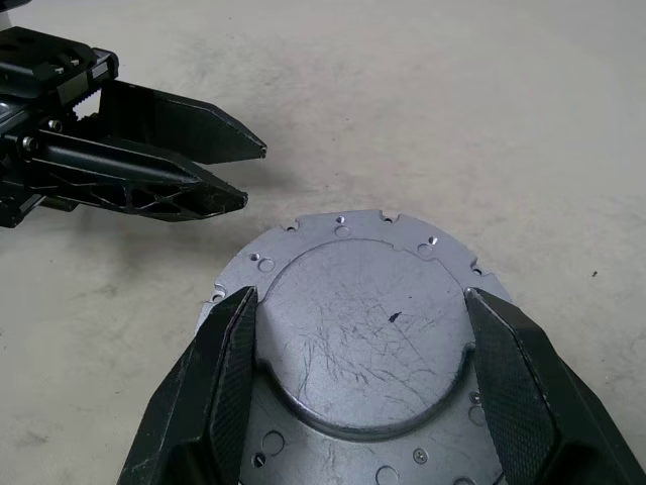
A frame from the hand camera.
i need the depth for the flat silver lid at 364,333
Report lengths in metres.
0.100m

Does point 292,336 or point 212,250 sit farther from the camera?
Point 212,250

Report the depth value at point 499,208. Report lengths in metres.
0.173m

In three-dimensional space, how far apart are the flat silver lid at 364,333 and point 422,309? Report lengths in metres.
0.017m

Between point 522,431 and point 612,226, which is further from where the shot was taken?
Point 612,226

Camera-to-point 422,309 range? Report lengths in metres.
0.104m

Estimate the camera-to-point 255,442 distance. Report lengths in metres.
0.087m

